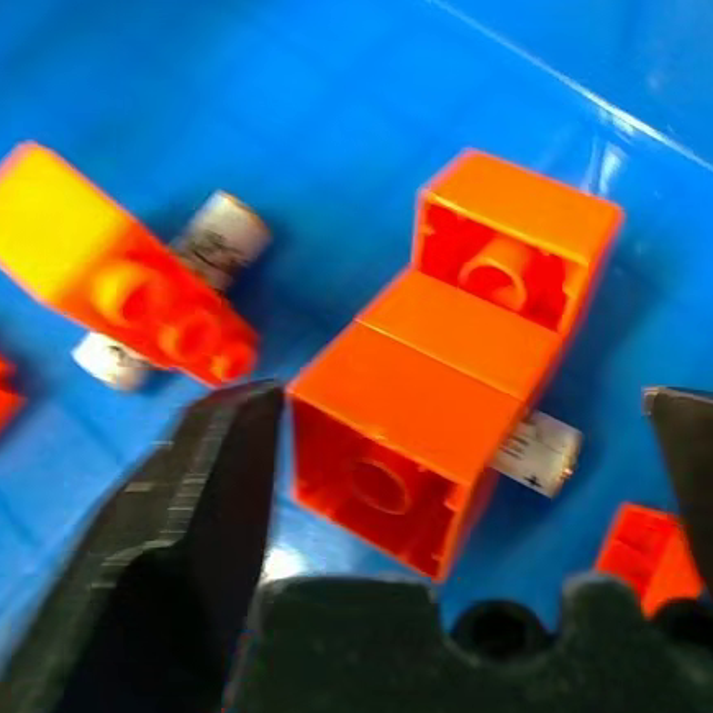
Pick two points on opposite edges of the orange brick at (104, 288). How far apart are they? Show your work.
Physical size ≈ 1.6 cm
Endpoints: (77, 322), (150, 234)
Apparent size = sqrt((150 - 77)^2 + (322 - 234)^2) = 114 px
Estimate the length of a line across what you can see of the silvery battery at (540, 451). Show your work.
Physical size ≈ 1.3 cm
Endpoints: (524, 484), (556, 420)
Apparent size = sqrt((556 - 524)^2 + (484 - 420)^2) = 72 px
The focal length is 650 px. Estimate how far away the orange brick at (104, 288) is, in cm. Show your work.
Depth = focal length * physical size / apparent size = 650 * 1.6 / 114 = 9.1 cm
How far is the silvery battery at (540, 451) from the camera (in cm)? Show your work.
Depth = focal length * physical size / apparent size = 650 * 1.3 / 72 = 11.7 cm
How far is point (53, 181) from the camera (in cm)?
9.3
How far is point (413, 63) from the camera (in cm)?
15.7
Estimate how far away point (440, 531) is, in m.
0.11
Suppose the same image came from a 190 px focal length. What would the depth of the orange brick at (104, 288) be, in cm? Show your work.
Depth = focal length * physical size / apparent size = 190 * 1.6 / 114 = 2.7 cm
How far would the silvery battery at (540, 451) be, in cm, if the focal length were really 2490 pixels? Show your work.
Depth = focal length * physical size / apparent size = 2490 * 1.3 / 72 = 45.0 cm
